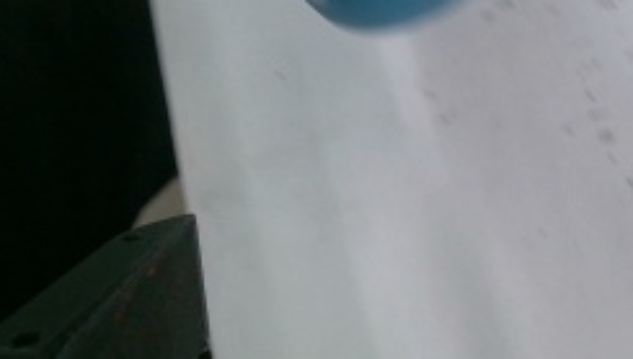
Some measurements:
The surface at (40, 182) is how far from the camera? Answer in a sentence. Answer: It's about 37.6 centimeters away.
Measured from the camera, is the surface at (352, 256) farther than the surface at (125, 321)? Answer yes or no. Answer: yes
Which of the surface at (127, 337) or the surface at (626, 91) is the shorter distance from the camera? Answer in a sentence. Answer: The surface at (127, 337) is nearer the lens.
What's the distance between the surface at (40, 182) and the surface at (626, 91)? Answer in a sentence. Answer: That's roughly 33.8 centimeters.
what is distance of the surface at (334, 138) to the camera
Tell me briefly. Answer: Somewhere near 25.5 centimeters.
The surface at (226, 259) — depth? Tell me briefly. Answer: 25.3 centimeters, roughly.
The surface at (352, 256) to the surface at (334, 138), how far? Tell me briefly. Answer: Estimated: 5.4 centimeters.
